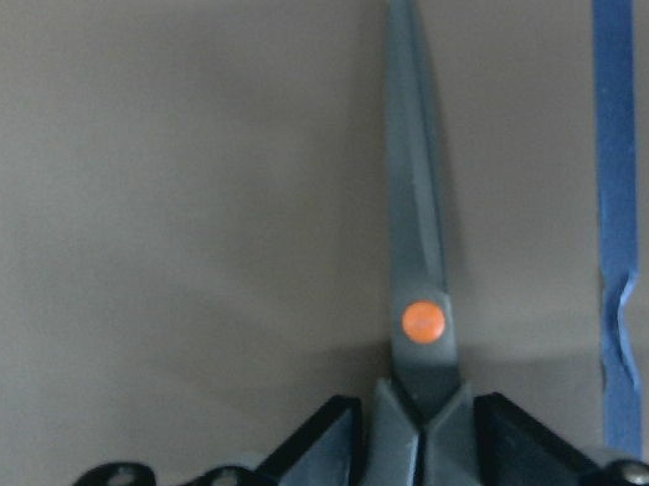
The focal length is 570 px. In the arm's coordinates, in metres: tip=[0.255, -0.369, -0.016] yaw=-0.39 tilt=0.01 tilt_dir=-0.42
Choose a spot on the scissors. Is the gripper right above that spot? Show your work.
Scissors: at (420, 284)
Where the gripper would land: (413, 416)
Offset right in the image ~ 0.000 m
Offset up in the image ~ 0.042 m
Image right, in the arm's axes = (cos(yaw), sin(yaw)) = (cos(-0.39), sin(-0.39)) = (0.925, -0.380)
Image up, in the arm's axes = (-sin(yaw), cos(yaw)) = (0.380, 0.925)
Move = offset right * image right + offset up * image up = 0.000 * (0.925, -0.380) + 0.042 * (0.380, 0.925) = (0.016, 0.039) m
Target = tip + move = (0.255, -0.369) + (0.016, 0.039) = (0.271, -0.330) m
Distance to move = sqrt(0.016**2 + 0.039**2) = 0.042 m
Lined up (within 0.02 m)? 0.042 >= 0.02, so no
